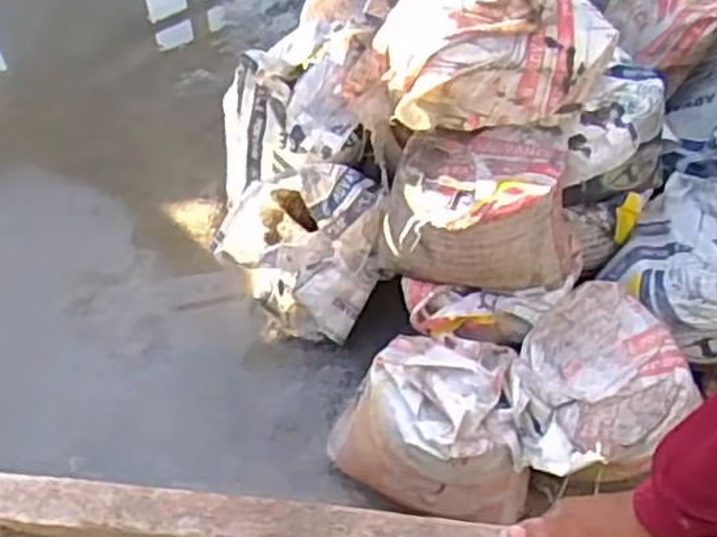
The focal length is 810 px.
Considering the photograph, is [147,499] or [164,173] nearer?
[147,499]

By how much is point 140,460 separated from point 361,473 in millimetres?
414

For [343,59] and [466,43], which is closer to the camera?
[466,43]

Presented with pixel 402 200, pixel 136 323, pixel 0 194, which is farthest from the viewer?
pixel 0 194

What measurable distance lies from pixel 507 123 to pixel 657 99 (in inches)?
11.97

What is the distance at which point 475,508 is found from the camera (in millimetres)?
1373

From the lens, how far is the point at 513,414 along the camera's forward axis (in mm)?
1324

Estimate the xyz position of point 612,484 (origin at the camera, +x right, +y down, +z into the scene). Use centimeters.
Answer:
(44.2, 37.4, 141.5)

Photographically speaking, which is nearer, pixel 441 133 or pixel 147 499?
pixel 147 499

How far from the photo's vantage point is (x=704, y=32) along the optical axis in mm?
1797

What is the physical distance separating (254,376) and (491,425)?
0.539 m

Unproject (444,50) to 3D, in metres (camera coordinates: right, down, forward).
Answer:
(0.148, -0.377, 1.372)

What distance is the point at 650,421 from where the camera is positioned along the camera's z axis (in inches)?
54.28

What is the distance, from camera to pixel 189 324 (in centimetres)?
170.2

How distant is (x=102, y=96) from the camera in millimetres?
2099

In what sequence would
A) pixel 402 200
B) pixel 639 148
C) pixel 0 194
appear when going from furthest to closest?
pixel 0 194, pixel 639 148, pixel 402 200

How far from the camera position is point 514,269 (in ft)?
4.648

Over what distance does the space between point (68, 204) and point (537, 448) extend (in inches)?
47.24

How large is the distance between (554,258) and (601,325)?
0.518ft

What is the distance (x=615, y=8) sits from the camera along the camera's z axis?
191.2 centimetres

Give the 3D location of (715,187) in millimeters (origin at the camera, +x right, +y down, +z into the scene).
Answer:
(755, -173, 1696)

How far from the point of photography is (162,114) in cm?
213.6

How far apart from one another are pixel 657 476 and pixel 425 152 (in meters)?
0.916
